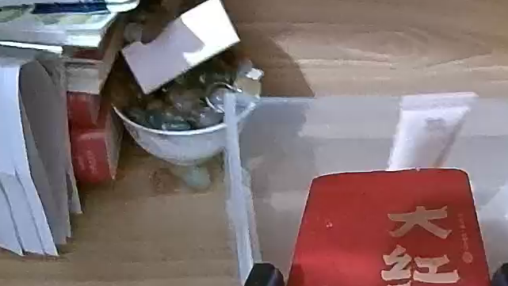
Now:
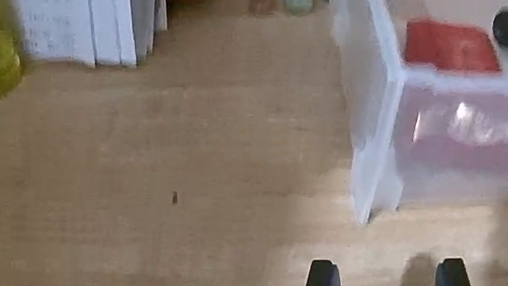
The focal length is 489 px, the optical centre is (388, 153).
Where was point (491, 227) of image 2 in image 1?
out of view
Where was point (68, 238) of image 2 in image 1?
out of view
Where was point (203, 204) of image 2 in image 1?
out of view
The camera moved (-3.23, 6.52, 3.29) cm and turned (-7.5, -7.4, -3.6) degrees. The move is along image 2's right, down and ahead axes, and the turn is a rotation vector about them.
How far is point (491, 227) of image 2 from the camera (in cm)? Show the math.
In image 1: out of view, so can't triangulate
Estimated depth: about 21.3 cm
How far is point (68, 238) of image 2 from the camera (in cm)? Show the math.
In image 1: out of view, so can't triangulate
Estimated depth: about 16.7 cm
